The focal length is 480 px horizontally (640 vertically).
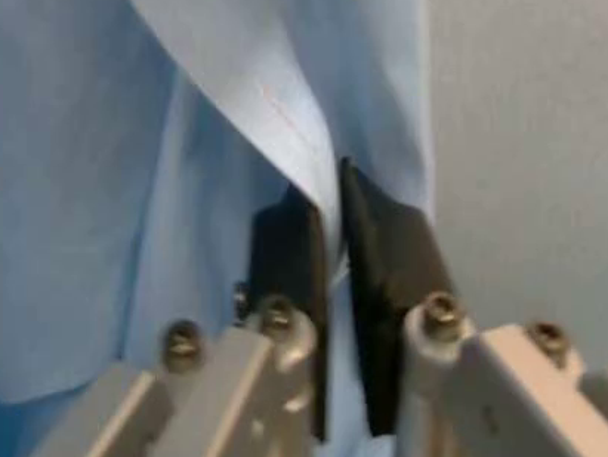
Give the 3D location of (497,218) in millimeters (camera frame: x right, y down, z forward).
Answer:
(187, -8, 472)

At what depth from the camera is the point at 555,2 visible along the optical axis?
409 mm

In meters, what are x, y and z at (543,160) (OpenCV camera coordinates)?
(0.218, -0.047, 0.444)

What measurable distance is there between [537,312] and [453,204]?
0.114m

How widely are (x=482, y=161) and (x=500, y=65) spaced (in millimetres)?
68

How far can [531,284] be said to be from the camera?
47.7 cm

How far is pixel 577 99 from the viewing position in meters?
0.422

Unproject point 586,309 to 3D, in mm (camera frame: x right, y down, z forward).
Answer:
(267, 57, 465)

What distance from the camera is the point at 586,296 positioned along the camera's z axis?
0.462 meters

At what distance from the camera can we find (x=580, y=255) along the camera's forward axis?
45.3cm

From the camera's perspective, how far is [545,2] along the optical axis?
1.349 ft

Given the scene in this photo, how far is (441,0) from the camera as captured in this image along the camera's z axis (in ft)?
1.435

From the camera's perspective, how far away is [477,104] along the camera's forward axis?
17.74 inches

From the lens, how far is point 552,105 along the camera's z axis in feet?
1.409
